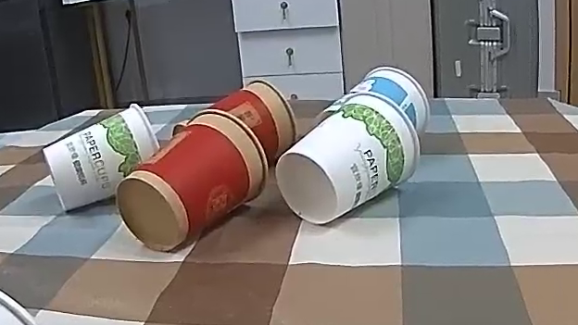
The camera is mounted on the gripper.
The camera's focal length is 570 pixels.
The cup seen at [360, 149] is roughly 62 mm across.
The longest visible dimension of the cup seen at [360, 149] is 103 mm.
Measured from the camera, the cup seen at [360, 149] is 359 mm away.
